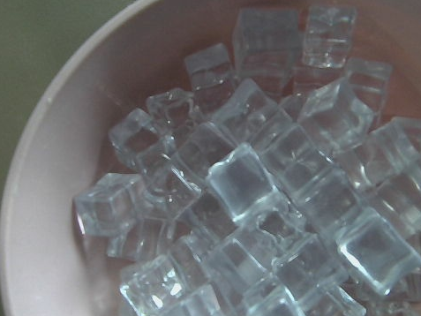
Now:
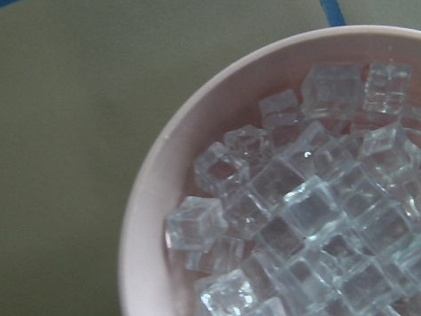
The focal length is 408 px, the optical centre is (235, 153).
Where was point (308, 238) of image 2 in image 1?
[239, 216]
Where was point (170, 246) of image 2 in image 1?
[84, 232]
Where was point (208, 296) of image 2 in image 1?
[127, 287]
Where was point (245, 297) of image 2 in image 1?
[171, 286]
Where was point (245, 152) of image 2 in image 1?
[168, 119]
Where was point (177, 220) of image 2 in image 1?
[91, 201]
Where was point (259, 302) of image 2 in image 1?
[186, 291]
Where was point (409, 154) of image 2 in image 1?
[358, 116]
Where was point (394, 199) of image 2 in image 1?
[339, 168]
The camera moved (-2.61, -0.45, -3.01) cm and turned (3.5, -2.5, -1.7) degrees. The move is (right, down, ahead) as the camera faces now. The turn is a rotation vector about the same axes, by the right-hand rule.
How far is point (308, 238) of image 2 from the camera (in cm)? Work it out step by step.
In image 1: (239, 216)
Lens distortion: small
Without the rotation = (239, 216) rotated by (-3.5, 2.5, 1.7) degrees = (255, 242)
Parallax in x = 255 − 308 = -53 px
Pixels from centre = 255 − 235 = 20 px
Depth = (focal length × move right − pixels from centre × move ahead) / parallax = (408 × (-2.61) − 20 × (-3.01)) / (-53) = (-1064.88 − (-60.2)) / (-53) = -1004.68 / (-53) = 19.0 cm
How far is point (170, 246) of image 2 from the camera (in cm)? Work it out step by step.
In image 1: (84, 232)
Lens distortion: small
Without the rotation = (84, 232) rotated by (-3.5, 2.5, 1.7) degrees = (99, 253)
Parallax in x = 99 − 170 = -71 px
Pixels from centre = 99 − 235 = -136 px
Depth = (focal length × move right − pixels from centre × move ahead) / parallax = (408 × (-2.61) − (-136) × (-3.01)) / (-71) = (-1064.88 − 409.36) / (-71) = -1474.24 / (-71) = 20.8 cm
